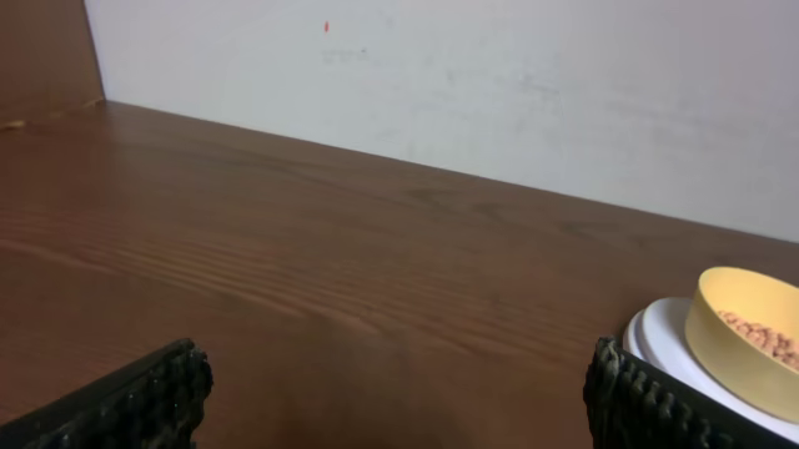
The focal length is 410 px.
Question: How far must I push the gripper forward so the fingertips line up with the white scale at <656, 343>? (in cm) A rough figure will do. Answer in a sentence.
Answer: Counting only the direction the gripper points, the white scale at <656, 343> is ahead of the jaw tips by 16cm.

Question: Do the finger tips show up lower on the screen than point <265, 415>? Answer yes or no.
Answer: No.

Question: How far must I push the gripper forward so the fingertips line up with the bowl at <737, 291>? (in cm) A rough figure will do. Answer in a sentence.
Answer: Counting only the direction the gripper points, the bowl at <737, 291> is ahead of the jaw tips by 20cm.

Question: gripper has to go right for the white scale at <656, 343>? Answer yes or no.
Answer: yes

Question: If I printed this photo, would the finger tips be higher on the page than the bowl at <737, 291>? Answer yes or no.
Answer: No.

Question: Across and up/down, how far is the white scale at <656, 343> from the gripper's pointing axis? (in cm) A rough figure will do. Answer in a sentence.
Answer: In the end effector's frame, pointing the fingers straight at the white scale at <656, 343> calls for a shift of 19cm to the right and 14cm down.

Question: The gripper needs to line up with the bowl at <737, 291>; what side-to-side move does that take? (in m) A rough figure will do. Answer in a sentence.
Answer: To line the gripper up with the bowl at <737, 291>, it needs to move 0.27m to the right.

